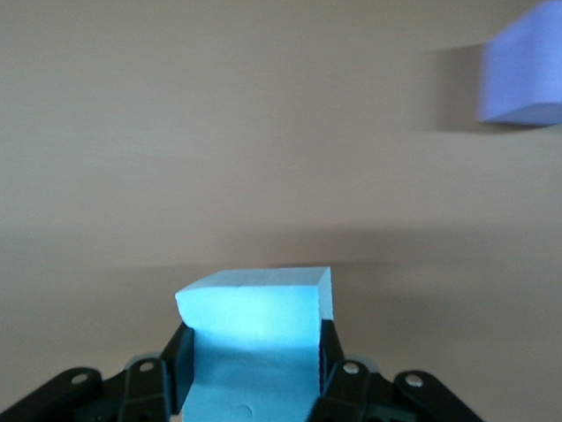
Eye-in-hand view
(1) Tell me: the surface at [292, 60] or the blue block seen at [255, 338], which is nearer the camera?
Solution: blue block seen at [255, 338]
